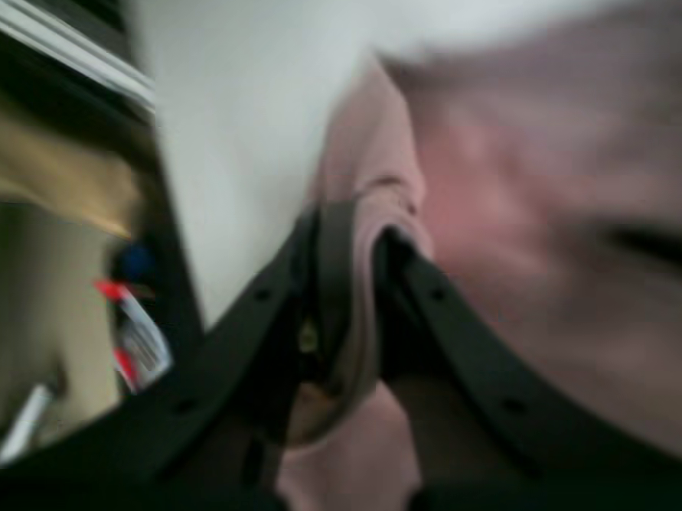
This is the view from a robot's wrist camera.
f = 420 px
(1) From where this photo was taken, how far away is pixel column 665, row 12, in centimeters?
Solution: About 16.6 cm from the camera.
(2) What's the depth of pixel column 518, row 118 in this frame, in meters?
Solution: It's 0.191 m away.
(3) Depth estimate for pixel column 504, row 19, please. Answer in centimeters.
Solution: It's roughly 20.6 cm from the lens.
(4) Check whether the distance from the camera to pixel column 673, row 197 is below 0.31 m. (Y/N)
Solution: Y
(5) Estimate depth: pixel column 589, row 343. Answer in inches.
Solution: 5.9 in.
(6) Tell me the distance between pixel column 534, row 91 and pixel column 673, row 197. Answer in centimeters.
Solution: About 7.5 cm, straight-line.
